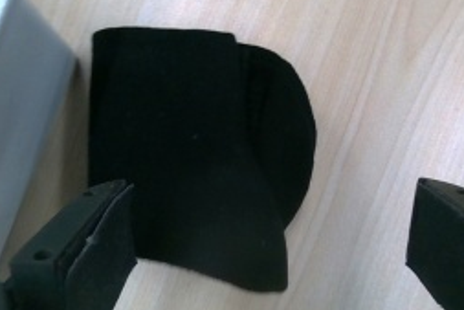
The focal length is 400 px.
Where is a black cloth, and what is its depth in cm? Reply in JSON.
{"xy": [204, 132], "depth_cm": 17.1}
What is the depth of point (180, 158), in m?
0.172
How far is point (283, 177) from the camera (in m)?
0.176
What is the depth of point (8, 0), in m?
0.089
